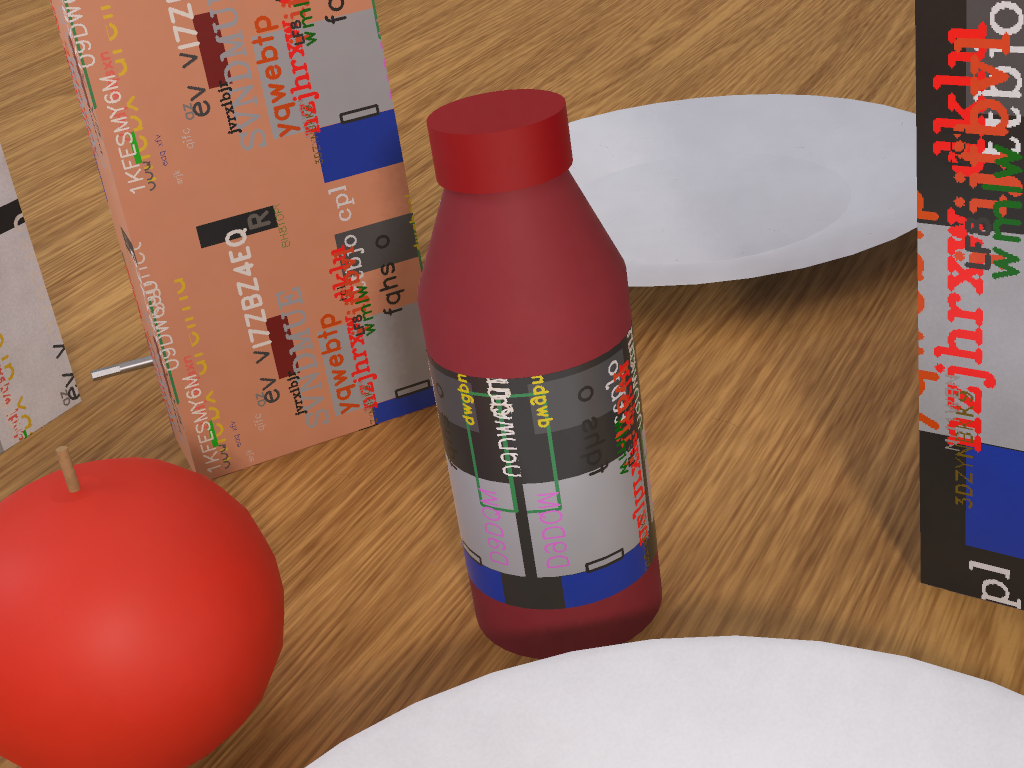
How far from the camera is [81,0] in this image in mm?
377

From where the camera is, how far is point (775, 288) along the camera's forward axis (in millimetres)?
512

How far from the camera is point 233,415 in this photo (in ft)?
1.441

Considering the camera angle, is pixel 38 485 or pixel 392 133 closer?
pixel 38 485

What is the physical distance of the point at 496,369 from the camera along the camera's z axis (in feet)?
1.013

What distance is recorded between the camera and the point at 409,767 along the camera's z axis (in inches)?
11.39

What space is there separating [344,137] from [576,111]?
12.95 inches

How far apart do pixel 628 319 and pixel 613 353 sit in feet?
0.034

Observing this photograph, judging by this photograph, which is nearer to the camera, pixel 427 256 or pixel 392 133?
pixel 427 256

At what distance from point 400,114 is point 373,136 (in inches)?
13.98

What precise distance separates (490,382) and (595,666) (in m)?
0.065

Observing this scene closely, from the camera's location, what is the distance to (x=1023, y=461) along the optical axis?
1.041 ft

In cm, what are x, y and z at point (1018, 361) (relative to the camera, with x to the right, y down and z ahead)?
(10.8, -0.5, 30.7)

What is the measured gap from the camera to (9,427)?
482mm

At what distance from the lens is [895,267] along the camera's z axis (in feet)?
1.683

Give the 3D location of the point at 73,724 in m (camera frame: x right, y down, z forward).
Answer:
(-0.089, 0.069, 0.290)

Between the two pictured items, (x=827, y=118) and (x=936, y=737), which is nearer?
(x=936, y=737)
